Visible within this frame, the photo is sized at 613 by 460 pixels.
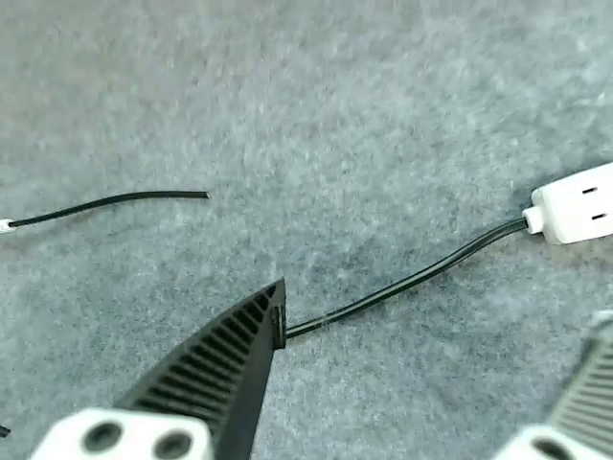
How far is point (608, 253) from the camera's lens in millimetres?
202

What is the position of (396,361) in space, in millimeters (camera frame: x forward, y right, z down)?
(212, 44, 64)

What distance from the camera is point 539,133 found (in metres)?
0.22

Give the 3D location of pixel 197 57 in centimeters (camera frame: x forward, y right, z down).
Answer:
(28.0, -7.0, -11.1)

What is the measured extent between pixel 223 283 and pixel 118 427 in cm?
16.7

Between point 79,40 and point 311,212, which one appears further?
point 79,40

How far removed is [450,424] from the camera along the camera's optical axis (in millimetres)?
201

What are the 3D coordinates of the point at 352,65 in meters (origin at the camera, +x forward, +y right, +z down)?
(0.254, 0.027, -0.096)

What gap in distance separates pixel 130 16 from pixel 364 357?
27.3 cm

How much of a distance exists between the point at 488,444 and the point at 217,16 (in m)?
0.29

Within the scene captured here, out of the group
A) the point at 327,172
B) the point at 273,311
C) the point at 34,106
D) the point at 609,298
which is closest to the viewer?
the point at 273,311

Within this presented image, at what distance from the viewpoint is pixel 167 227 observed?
256mm

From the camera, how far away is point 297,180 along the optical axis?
9.62 inches

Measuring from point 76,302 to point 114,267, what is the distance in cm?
3.1

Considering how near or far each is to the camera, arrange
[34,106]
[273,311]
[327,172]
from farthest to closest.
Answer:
[34,106], [327,172], [273,311]

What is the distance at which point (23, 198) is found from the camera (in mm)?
283

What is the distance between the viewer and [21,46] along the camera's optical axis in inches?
12.48

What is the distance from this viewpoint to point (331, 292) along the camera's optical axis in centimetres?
22.6

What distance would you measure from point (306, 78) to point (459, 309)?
0.16 meters

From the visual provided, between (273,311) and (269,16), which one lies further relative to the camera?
(269,16)

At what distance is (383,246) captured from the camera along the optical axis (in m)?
0.22

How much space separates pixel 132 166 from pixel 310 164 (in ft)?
0.37

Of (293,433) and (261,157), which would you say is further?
(261,157)
